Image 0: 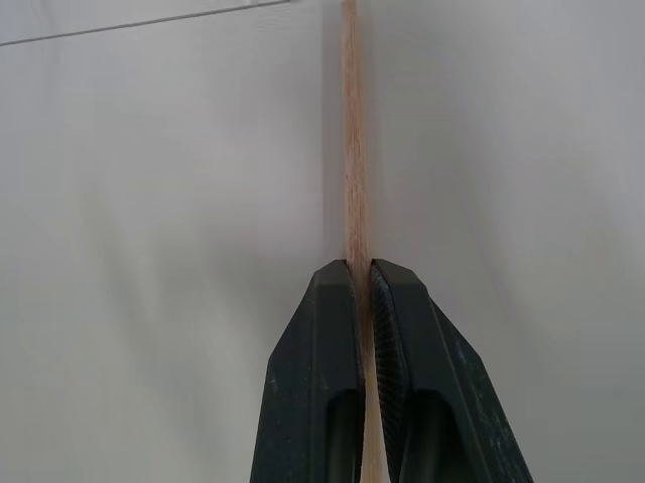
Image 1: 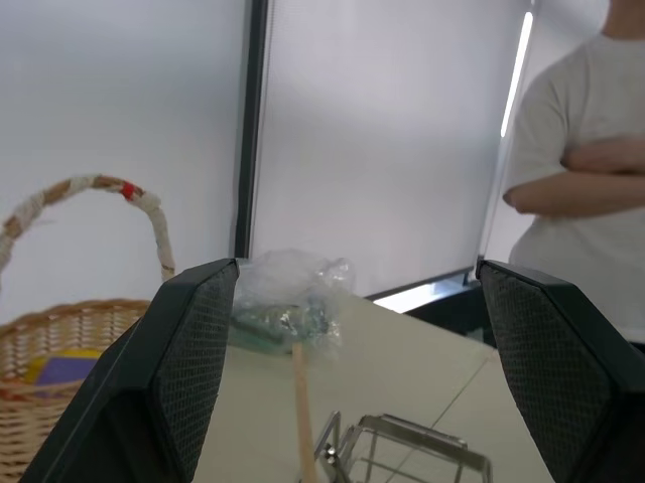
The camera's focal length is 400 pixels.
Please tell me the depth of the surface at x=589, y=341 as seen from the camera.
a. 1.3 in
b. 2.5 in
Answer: b
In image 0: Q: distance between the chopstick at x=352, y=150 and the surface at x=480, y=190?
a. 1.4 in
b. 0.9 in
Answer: a
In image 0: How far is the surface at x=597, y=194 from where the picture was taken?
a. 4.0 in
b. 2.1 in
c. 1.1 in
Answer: a
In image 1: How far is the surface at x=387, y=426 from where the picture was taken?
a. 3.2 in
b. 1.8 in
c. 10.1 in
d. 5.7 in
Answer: c
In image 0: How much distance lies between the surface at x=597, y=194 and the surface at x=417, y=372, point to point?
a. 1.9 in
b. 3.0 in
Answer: b
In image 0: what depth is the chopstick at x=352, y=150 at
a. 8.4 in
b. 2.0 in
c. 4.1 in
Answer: c
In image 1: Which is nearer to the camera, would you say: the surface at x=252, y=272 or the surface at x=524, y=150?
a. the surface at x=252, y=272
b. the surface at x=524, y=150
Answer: a
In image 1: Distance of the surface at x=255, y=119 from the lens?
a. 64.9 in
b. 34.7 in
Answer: b
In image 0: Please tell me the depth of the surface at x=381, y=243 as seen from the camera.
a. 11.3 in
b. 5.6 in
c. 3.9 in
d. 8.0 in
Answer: c
